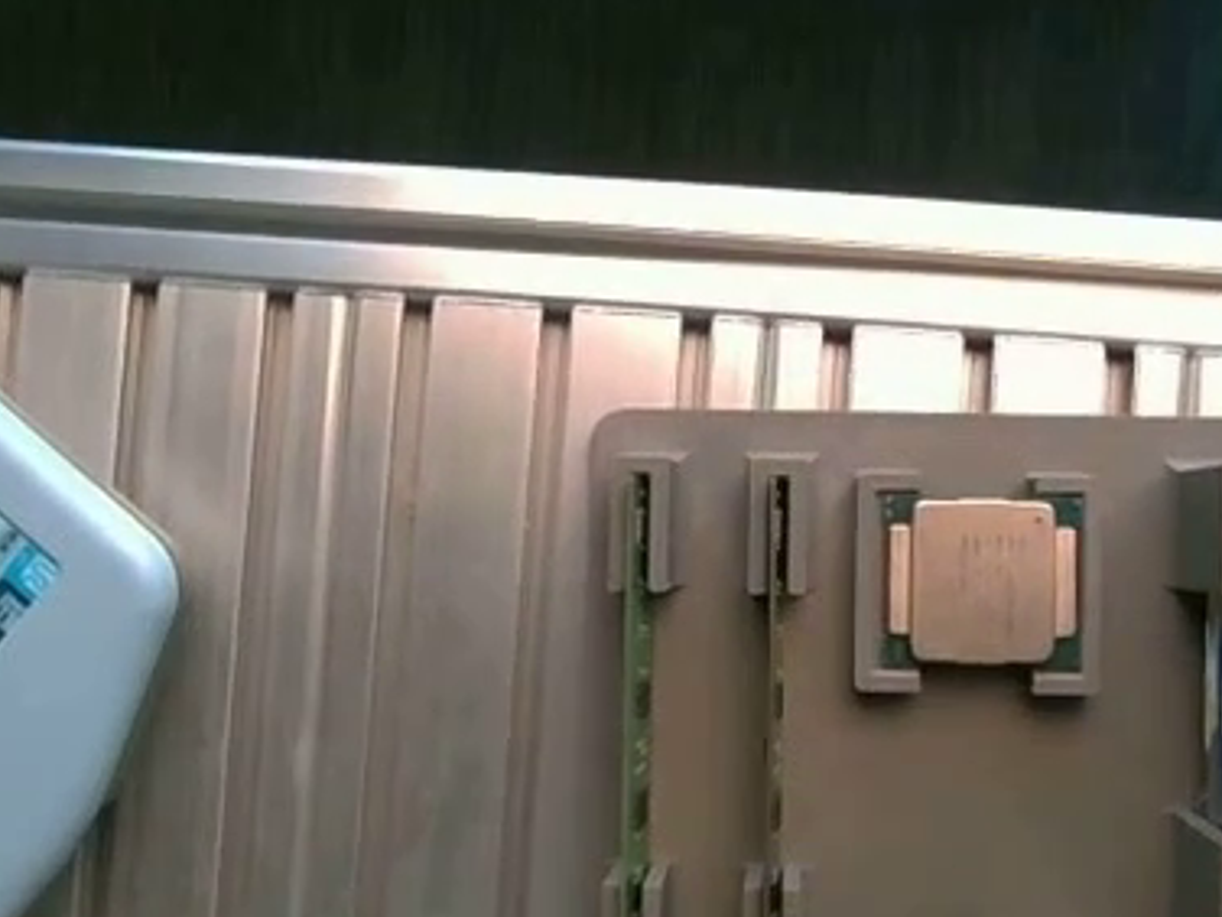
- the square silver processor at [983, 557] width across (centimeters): 4
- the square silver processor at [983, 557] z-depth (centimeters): 34
